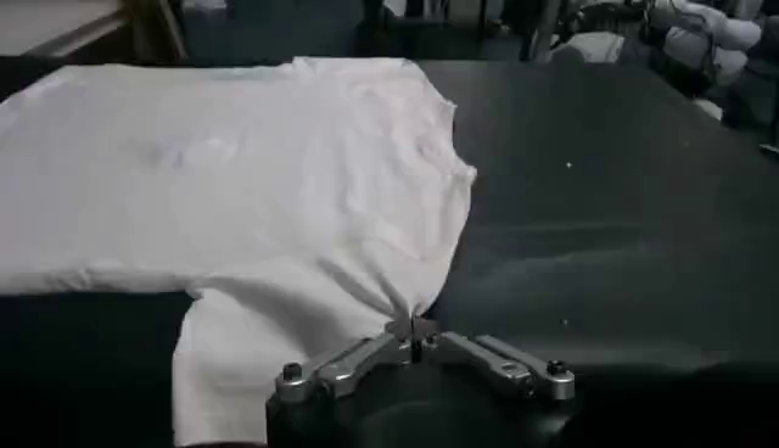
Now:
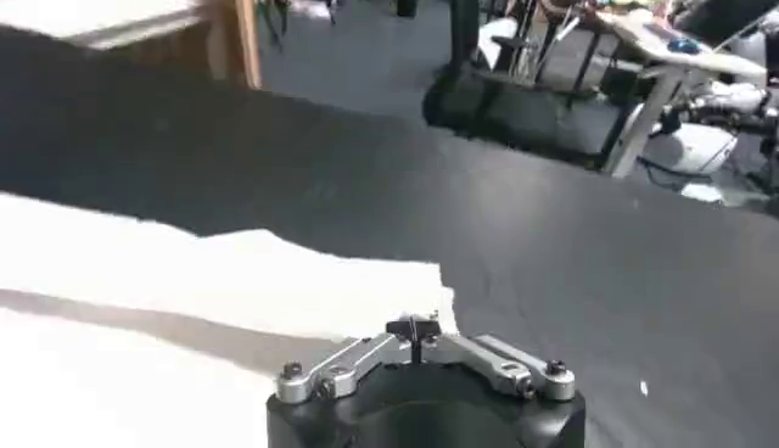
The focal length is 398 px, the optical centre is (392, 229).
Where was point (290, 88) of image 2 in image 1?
hidden
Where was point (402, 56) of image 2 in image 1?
[310, 30]
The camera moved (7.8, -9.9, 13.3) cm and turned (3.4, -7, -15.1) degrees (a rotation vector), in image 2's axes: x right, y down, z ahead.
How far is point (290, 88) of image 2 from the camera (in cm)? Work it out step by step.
Match in image 1: hidden, so can't triangulate
Depth by eye ≈ 273.9 cm
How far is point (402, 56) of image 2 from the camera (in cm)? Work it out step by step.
Match in image 1: (310, 30)
Lens distortion: small
Without the rotation = (310, 30) rotated by (-3.4, 7, 15.1) degrees = (410, 53)
Shift in x = 410 - 402 = 8 px, too small to triangulate
Depth by eye ≈ 366.7 cm
